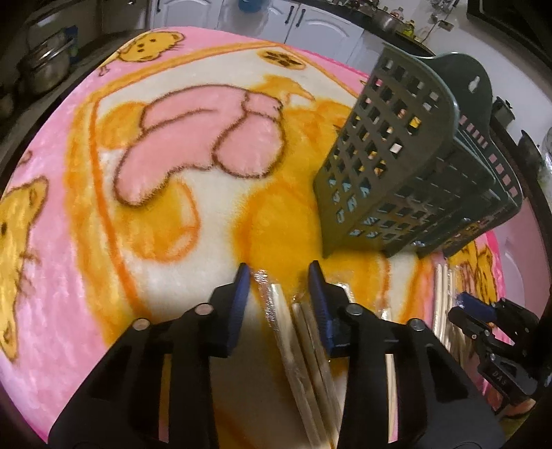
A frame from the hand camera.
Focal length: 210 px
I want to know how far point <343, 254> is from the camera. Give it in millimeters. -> 144 millimeters from the camera.
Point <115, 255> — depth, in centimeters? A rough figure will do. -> 10 centimeters, roughly.
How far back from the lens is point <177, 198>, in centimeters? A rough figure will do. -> Its depth is about 13 centimeters.
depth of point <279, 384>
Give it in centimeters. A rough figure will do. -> 9 centimeters, roughly.
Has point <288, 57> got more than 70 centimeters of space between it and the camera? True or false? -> false
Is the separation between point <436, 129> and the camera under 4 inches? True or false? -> true
